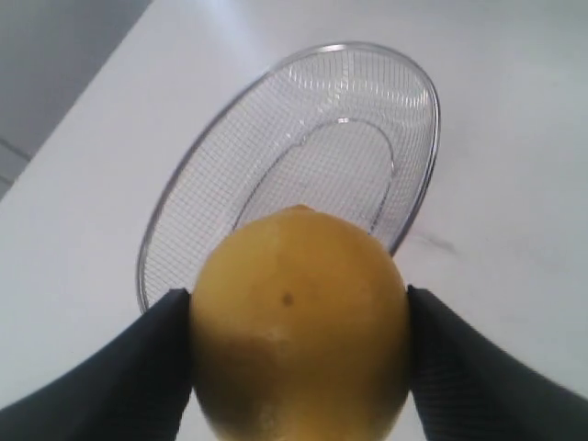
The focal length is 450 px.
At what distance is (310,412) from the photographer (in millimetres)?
91

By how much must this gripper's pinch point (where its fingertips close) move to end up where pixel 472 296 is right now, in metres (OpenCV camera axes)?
(0.129, 0.038, 0.210)

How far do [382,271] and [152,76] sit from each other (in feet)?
1.91

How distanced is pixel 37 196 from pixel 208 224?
290 mm

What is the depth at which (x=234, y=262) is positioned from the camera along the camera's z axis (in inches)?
4.14

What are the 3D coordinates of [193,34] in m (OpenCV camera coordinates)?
(-0.137, -0.229, 0.630)

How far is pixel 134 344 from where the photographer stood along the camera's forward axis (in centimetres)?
8.8

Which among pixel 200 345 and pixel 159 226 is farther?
pixel 159 226

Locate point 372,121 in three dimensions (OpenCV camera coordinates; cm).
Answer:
(7.5, -7.4, 42.5)

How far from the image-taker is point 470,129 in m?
0.40

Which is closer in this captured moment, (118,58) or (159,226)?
(159,226)

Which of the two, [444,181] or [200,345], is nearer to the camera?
[200,345]

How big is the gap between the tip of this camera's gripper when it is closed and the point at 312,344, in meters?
0.03

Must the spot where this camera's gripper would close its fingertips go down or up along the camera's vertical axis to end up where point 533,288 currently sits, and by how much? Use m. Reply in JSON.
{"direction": "down", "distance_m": 0.029}

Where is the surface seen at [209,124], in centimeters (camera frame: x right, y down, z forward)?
(-7.6, -7.0, 41.8)

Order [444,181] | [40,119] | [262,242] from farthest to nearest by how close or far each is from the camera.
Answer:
[40,119] → [444,181] → [262,242]

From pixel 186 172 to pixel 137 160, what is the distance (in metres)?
0.15

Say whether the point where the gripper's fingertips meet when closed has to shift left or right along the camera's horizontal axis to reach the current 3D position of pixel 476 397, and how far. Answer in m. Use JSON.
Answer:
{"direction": "right", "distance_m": 0.029}

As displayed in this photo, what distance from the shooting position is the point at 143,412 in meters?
0.08

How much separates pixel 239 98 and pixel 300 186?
3.98 inches

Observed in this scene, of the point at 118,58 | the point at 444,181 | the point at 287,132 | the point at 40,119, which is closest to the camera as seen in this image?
the point at 444,181

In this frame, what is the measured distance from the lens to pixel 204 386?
0.10 meters

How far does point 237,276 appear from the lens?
102 millimetres

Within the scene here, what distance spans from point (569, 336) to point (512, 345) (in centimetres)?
3.5

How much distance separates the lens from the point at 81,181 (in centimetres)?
56.4

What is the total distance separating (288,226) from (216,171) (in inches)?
13.26

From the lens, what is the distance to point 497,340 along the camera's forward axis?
31.0 cm
